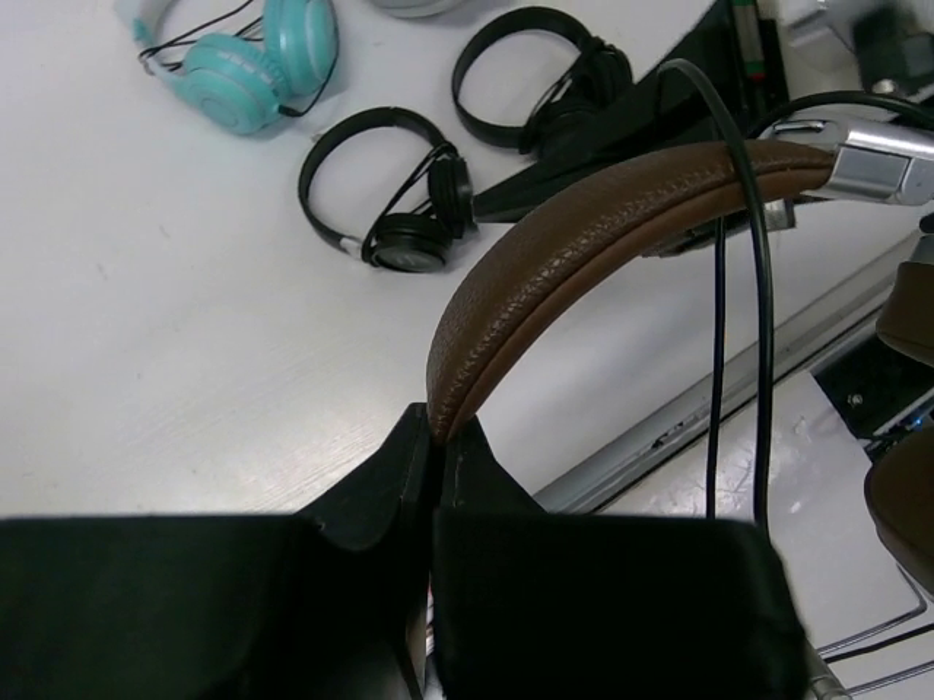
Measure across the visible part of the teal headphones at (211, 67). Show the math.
Actual size ~ 16.7 cm
Edges: (145, 67), (333, 67)
Size in the image = 333 - 145 = 188 px
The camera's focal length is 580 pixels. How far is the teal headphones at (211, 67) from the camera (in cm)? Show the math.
Distance = focal length * actual size / size in the image = 580 * 16.7 / 188 = 51.5 cm
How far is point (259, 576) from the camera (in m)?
0.035
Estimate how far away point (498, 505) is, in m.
0.084
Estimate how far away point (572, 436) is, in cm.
51.1
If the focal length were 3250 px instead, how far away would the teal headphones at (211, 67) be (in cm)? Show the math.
Distance = focal length * actual size / size in the image = 3250 * 16.7 / 188 = 288.7 cm
